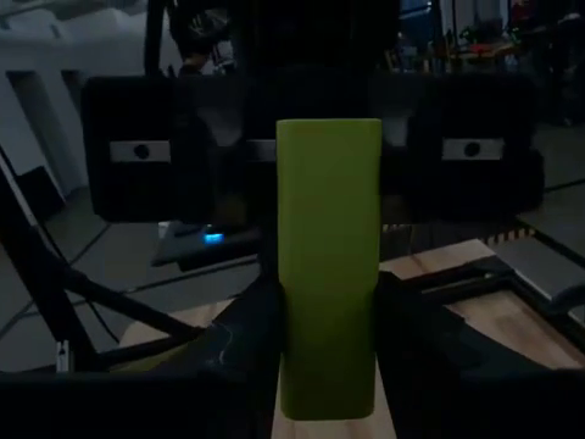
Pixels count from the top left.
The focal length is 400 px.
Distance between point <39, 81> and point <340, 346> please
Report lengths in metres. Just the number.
6.25
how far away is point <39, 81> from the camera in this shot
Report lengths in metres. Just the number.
5.08
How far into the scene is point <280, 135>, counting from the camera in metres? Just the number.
0.10
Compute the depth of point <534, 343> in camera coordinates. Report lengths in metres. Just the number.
0.55
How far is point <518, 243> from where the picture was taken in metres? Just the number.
2.36
